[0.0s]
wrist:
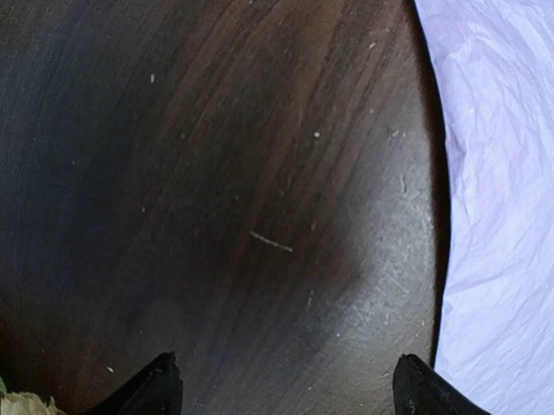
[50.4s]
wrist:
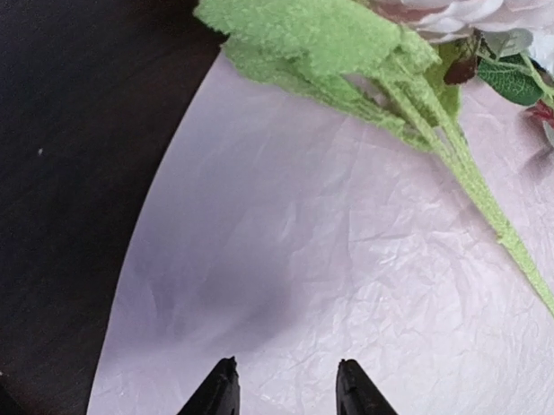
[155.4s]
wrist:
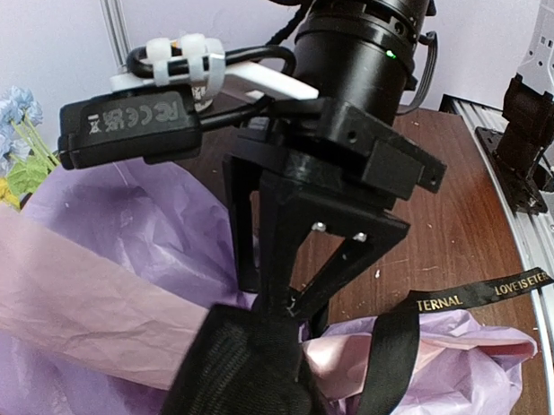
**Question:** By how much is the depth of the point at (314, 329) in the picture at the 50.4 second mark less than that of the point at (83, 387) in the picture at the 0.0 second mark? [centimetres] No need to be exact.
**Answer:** 3 cm

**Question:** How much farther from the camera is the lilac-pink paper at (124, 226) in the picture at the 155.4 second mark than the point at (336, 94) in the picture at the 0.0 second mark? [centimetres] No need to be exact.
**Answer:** 6 cm

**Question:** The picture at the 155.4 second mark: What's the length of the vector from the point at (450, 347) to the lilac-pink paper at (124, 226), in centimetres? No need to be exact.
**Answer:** ~21 cm

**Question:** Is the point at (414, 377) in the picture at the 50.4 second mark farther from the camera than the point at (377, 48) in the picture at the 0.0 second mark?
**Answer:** yes

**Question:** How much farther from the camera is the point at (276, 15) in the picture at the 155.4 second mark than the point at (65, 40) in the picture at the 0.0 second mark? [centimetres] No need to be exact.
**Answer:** 39 cm

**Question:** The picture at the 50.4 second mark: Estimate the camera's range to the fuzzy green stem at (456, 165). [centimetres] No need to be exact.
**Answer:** ~10 cm

